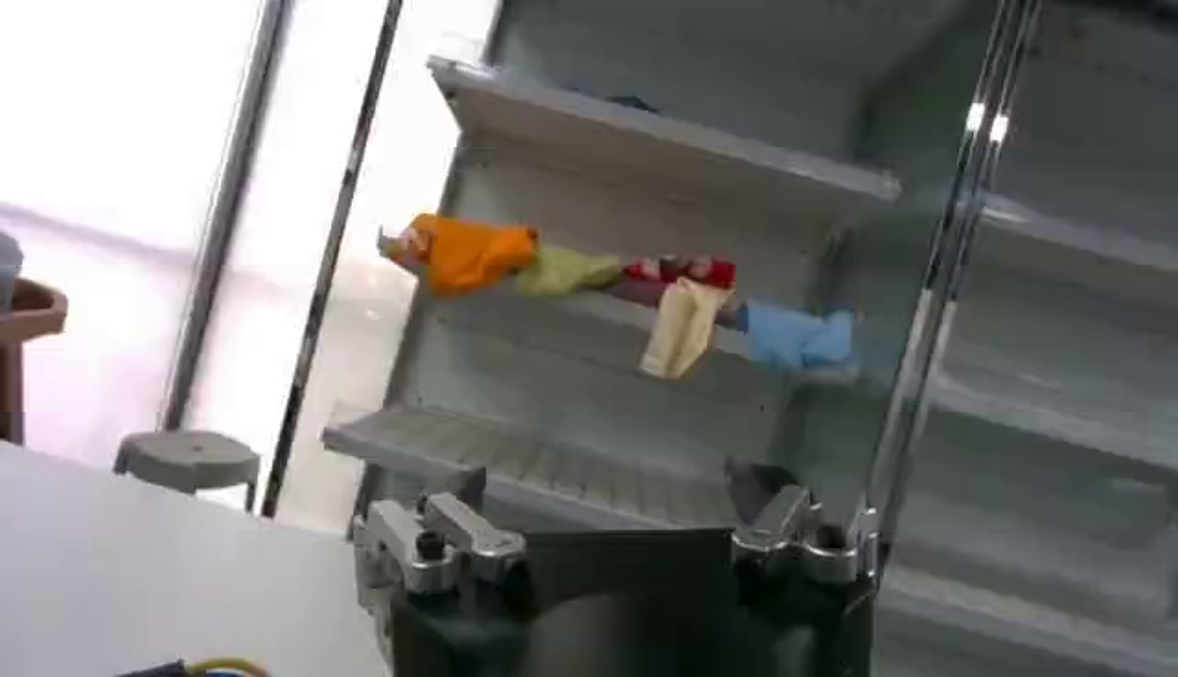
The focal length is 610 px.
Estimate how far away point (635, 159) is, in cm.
125.2
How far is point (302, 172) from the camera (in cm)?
168.9
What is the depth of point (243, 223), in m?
1.712
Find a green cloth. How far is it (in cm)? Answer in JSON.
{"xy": [562, 271], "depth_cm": 103.8}
